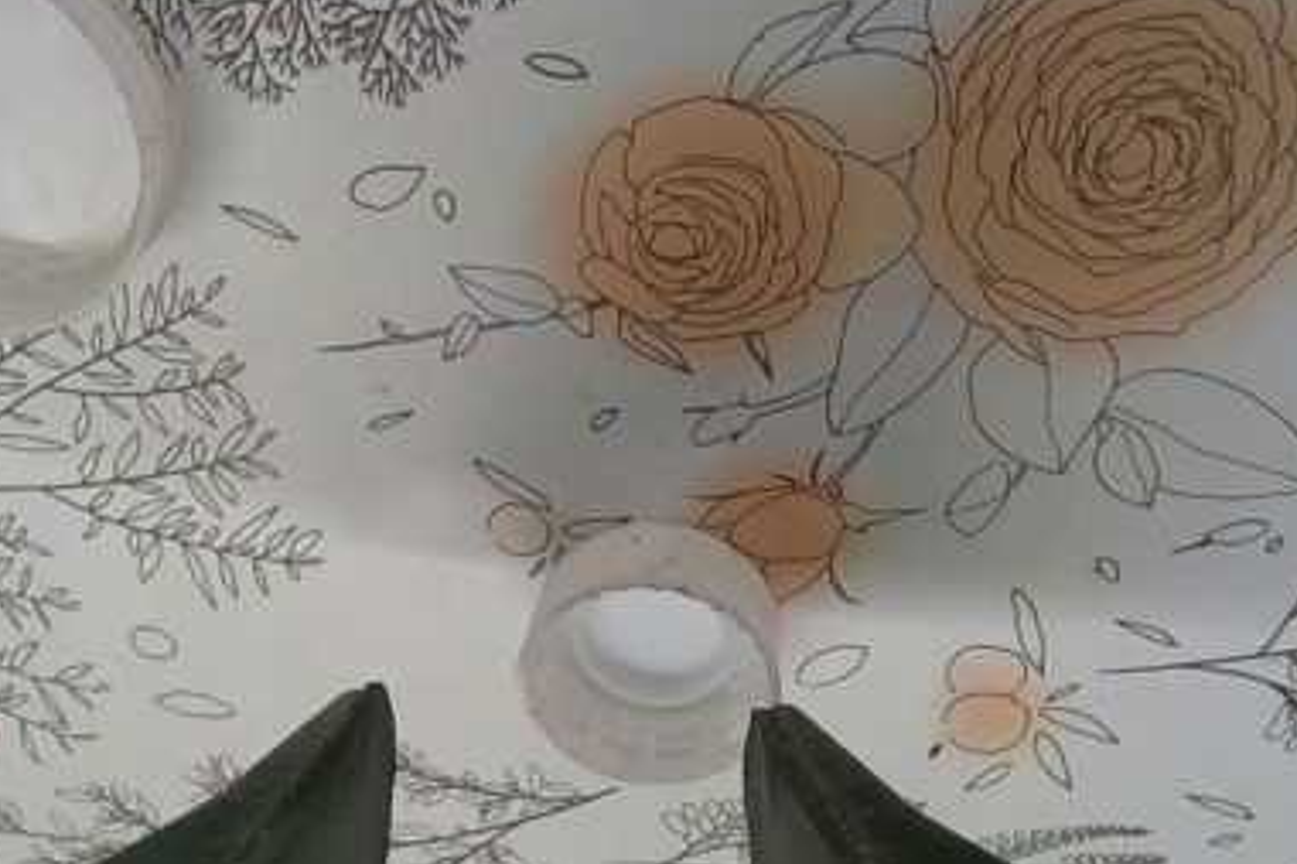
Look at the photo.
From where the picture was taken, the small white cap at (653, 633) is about 155mm away.
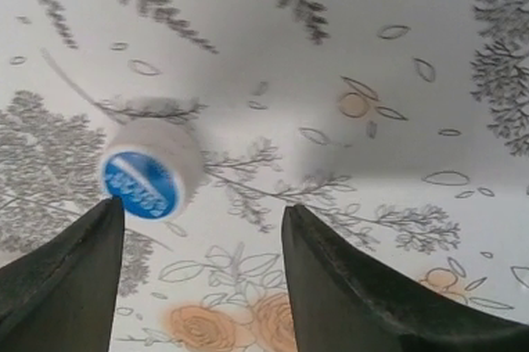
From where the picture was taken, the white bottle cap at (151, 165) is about 155mm away.
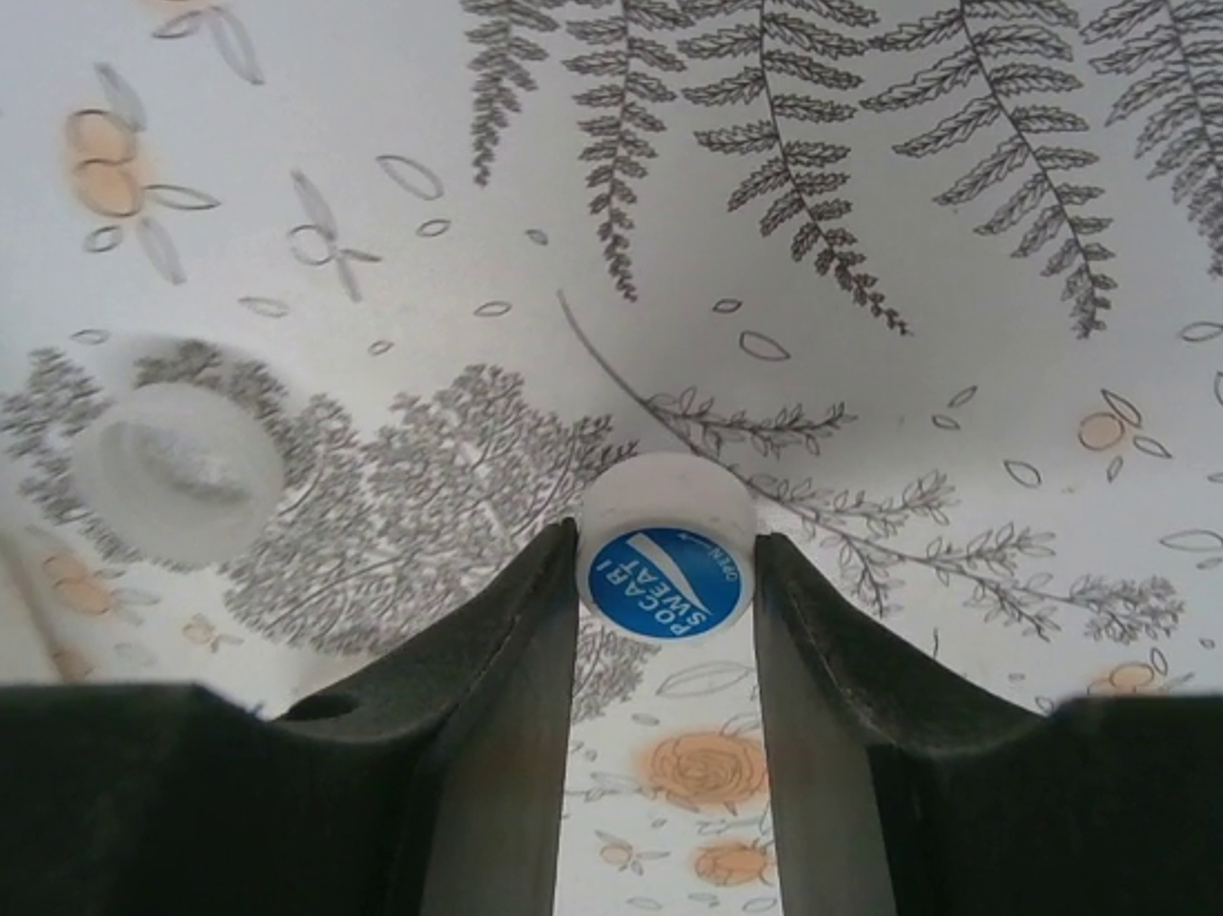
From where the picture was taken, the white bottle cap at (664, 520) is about 132mm away.
